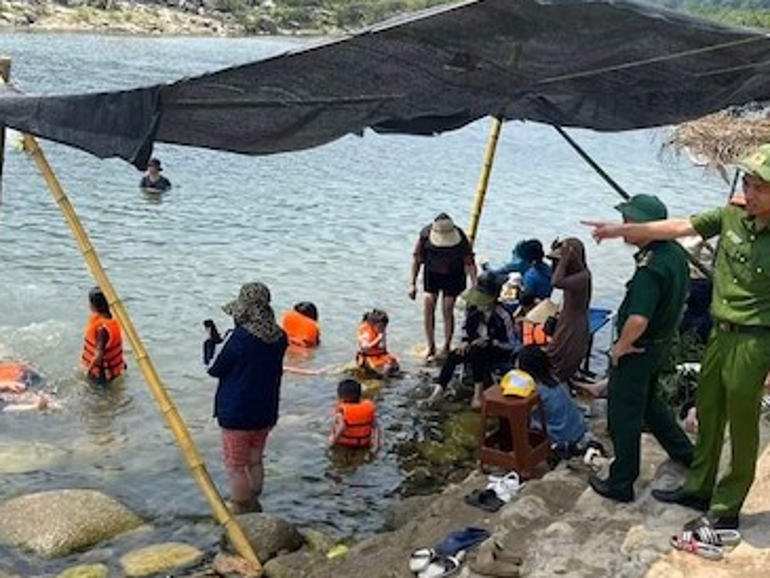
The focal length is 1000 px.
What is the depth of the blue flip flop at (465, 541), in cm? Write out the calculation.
Edge pixels: (434, 552), (489, 532)
Actual size ≈ 34.7 cm
Size in pixels = √((489 − 434)² + (552 − 532)²) = 59 px
Distance = focal length × actual size / size in pixels = 1000 × 34.7 / 59 = 588.1 cm
